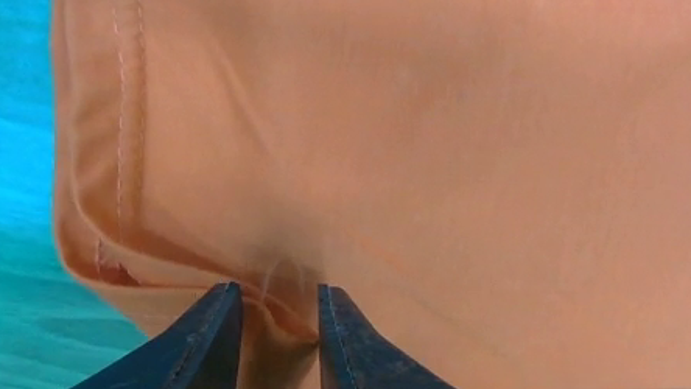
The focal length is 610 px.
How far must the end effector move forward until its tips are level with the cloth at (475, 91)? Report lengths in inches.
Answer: 1.6 in
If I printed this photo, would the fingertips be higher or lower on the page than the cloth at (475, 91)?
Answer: lower
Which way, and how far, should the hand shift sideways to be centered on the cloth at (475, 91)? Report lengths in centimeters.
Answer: right: 4.9 cm
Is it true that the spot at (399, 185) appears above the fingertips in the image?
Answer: yes
